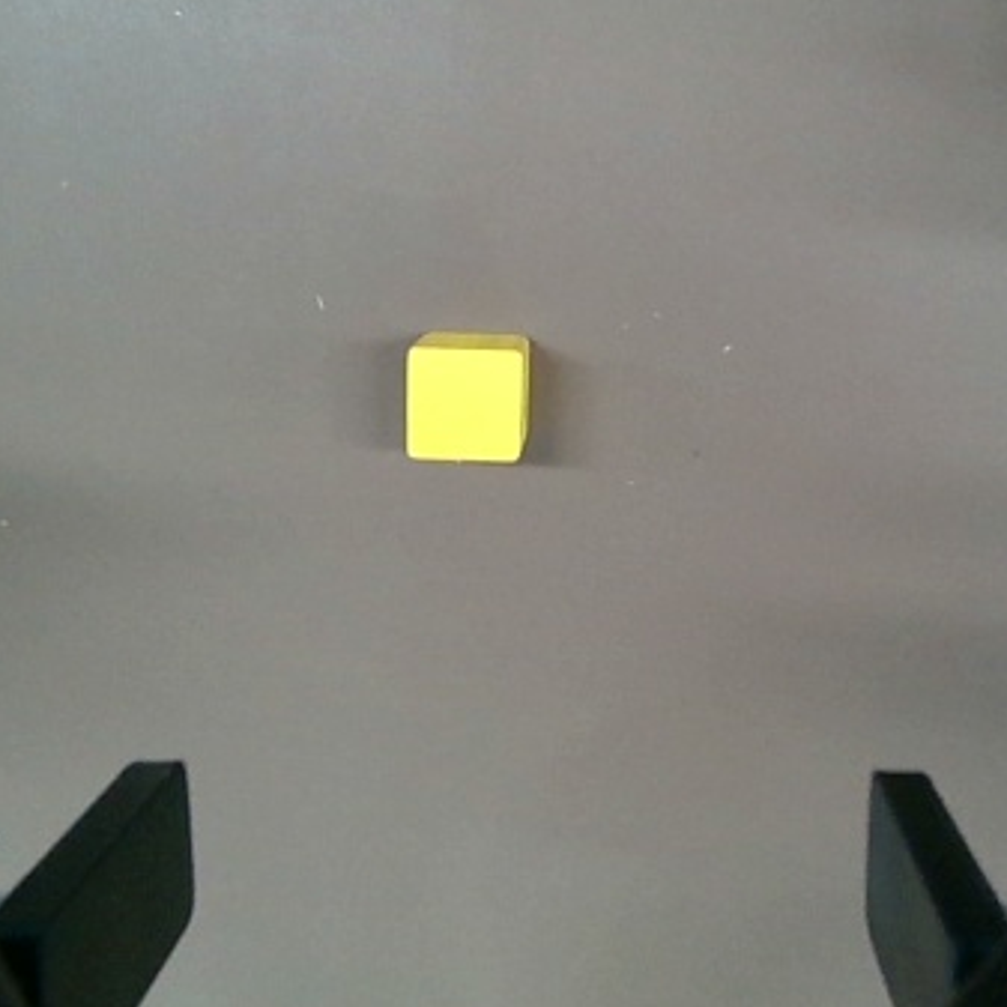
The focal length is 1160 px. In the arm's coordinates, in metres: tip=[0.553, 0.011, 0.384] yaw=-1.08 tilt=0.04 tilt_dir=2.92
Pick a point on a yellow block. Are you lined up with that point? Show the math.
Yellow block: pixel (467, 380)
Spot straight below the gripper: (609, 382)
Error right in the picture: about -0.059 m
Error up in the picture: about 0.009 m
Picture right, in the arm's axes = (cos(yaw), sin(yaw)) = (cos(-1.08), sin(-1.08)) = (0.471, -0.882)
Picture up, in the arm's axes = (-sin(yaw), cos(yaw)) = (0.882, 0.471)
Move = error right * picture right + error up * picture up = -0.059 * (0.471, -0.882) + 0.009 * (0.882, 0.471) = (-0.020, 0.056) m
Target = tip + move = (0.553, 0.011) + (-0.020, 0.056) = (0.533, 0.067) m
Distance to move = sqrt((-0.020)^2 + 0.056^2) = 0.059 m
Lined up (within 0.02 m)? 0.059 >= 0.02, so no
